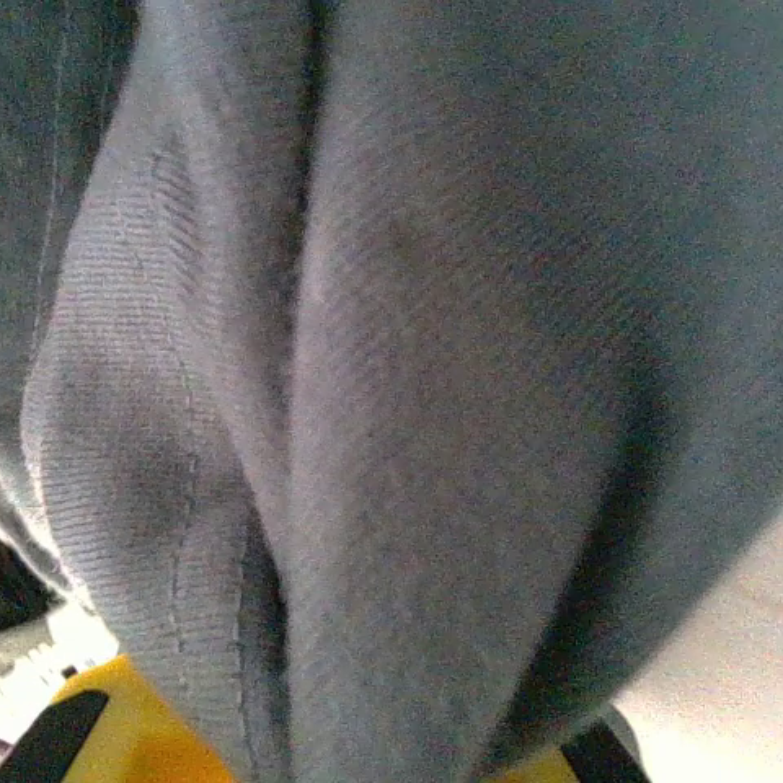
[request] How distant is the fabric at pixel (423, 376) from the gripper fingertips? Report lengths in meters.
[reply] 0.047 m.
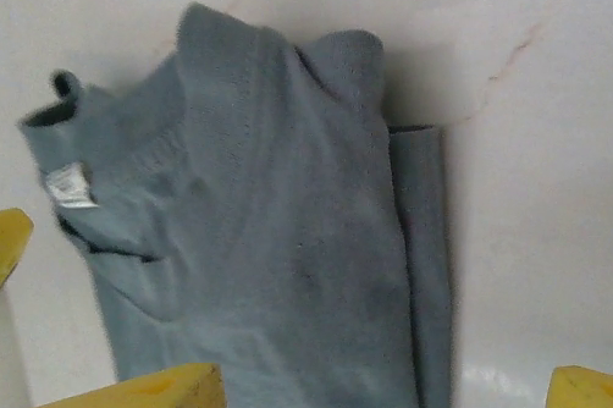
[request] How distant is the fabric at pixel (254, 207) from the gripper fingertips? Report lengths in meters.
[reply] 0.079 m.
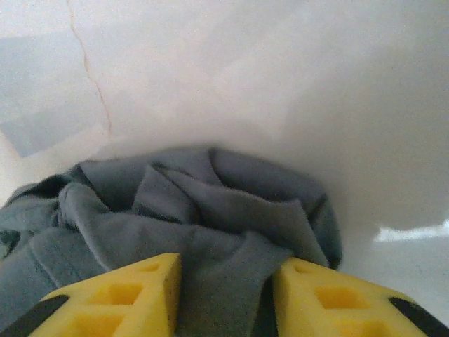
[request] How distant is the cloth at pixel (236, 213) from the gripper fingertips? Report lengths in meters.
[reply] 0.018 m.
